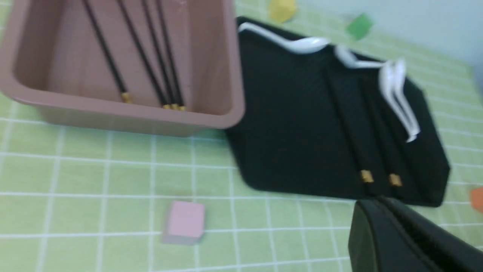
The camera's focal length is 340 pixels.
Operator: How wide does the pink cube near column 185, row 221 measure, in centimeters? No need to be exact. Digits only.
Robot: 4
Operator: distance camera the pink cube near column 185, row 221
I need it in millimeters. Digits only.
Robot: 339
